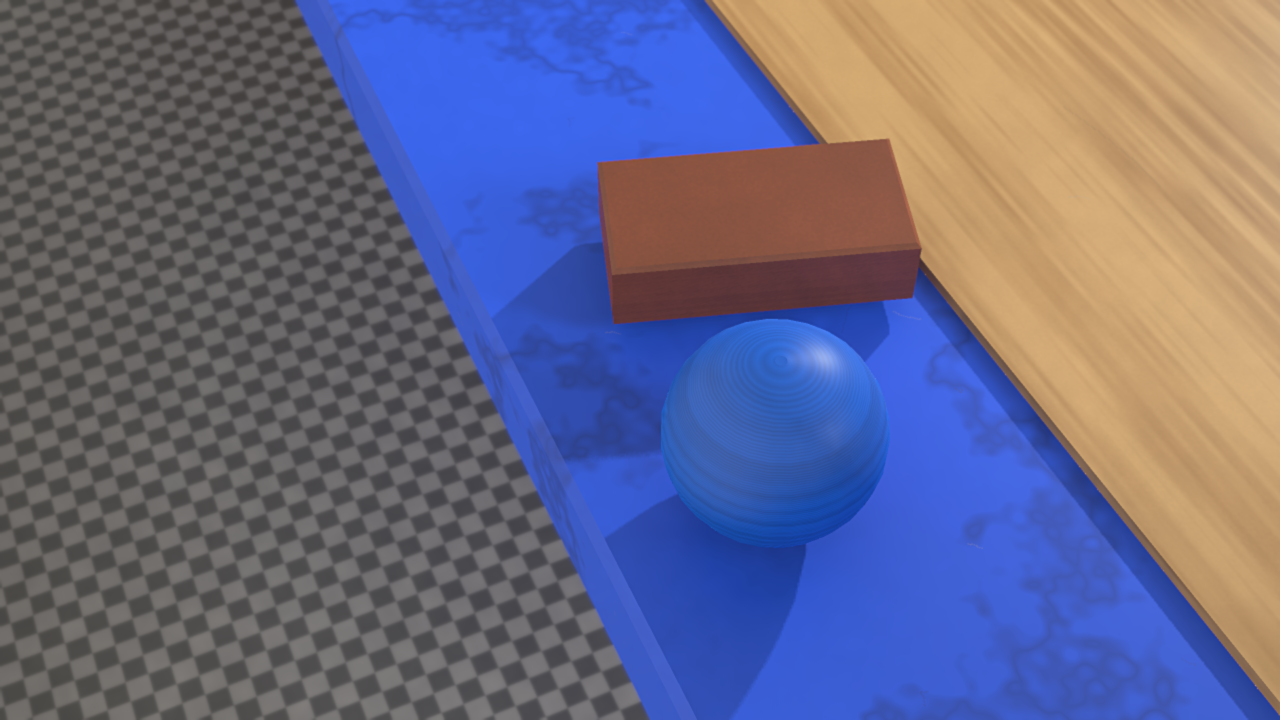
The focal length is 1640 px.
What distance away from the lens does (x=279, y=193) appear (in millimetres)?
1386

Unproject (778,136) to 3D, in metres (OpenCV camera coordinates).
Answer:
(0.031, -0.049, 0.362)

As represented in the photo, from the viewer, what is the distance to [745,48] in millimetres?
379

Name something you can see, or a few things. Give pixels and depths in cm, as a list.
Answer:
- block (756,231): 31.8 cm

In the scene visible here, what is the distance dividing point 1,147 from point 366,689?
64.0 centimetres

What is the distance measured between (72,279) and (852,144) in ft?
3.651

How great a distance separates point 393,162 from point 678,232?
0.082 meters

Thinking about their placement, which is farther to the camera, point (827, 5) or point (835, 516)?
point (827, 5)

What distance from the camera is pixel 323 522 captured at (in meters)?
1.177

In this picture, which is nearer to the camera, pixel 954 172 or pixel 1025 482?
pixel 1025 482

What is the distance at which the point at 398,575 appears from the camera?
1.149m

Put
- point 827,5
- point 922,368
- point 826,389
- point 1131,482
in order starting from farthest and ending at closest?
point 827,5 → point 922,368 → point 1131,482 → point 826,389

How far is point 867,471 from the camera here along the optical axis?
274 millimetres

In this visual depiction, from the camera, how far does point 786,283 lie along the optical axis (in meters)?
0.319

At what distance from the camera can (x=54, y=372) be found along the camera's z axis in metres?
1.265

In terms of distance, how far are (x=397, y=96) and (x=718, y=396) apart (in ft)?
0.452

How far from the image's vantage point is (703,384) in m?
0.274

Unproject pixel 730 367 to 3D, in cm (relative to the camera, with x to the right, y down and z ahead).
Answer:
(1.5, 0.1, 27.2)
